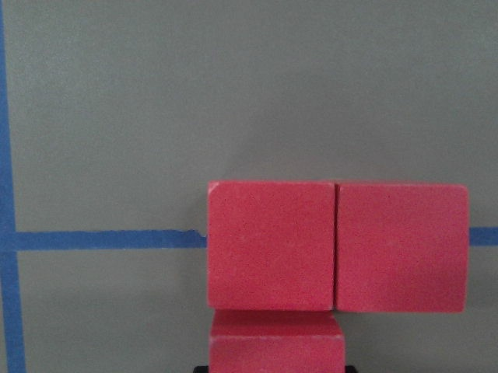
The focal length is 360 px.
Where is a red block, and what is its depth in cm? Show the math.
Location: (270, 228)
Endpoints: (270, 309), (271, 182)
Apparent span = sqrt((271 - 270)^2 + (309 - 182)^2) = 127 px
Actual span: about 5.0 cm
Distance = focal length * actual span / apparent span = 360 * 5.0 / 127 = 14.2 cm
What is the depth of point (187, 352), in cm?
19.5
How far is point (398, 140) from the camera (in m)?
0.19
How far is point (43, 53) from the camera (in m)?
0.18
